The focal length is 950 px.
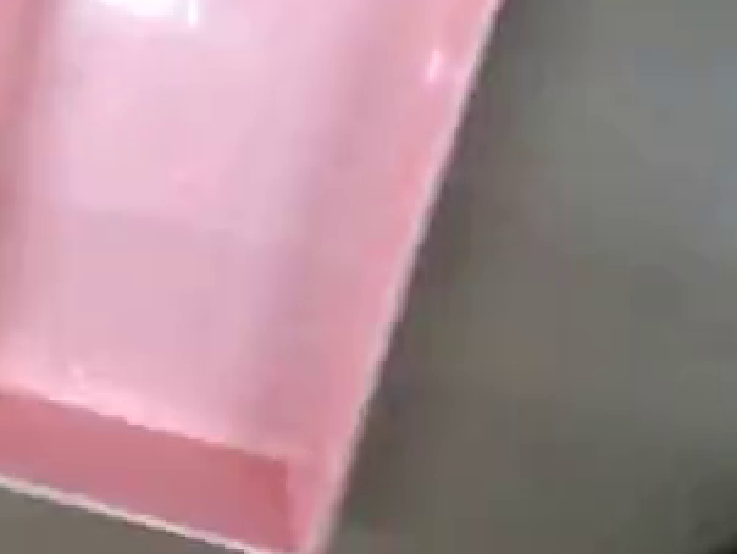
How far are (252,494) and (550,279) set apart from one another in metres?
0.207

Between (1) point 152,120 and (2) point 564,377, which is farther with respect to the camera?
(2) point 564,377

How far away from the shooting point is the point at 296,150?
523 mm

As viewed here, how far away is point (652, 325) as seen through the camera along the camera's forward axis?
558 mm

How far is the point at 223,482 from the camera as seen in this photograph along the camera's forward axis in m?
0.515

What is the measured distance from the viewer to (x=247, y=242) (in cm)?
53.2

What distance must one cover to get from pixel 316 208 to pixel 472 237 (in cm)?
9.0

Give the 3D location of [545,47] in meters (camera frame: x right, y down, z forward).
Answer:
(0.095, -0.124, 0.519)

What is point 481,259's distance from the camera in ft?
1.781

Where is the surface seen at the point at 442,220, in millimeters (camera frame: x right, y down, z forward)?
(41, -31, 536)

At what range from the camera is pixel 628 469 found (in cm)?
57.7

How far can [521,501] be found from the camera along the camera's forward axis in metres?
0.577

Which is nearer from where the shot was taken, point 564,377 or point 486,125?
point 486,125

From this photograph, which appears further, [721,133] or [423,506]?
[423,506]

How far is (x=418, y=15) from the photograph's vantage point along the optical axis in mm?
511

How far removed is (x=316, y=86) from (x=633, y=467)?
295mm

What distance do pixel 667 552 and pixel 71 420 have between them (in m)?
0.368

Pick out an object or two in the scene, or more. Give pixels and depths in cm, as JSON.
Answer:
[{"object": "pink box", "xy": [103, 469], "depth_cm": 48.6}]
